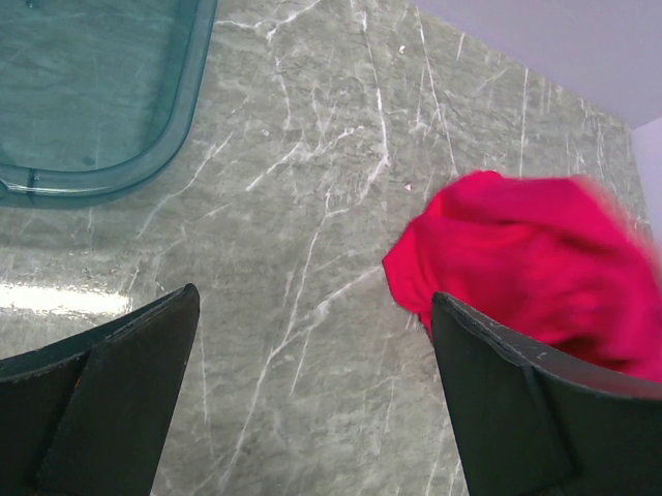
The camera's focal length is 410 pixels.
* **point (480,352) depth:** 10.0cm
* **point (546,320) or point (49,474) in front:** point (49,474)
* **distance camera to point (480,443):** 10.1cm
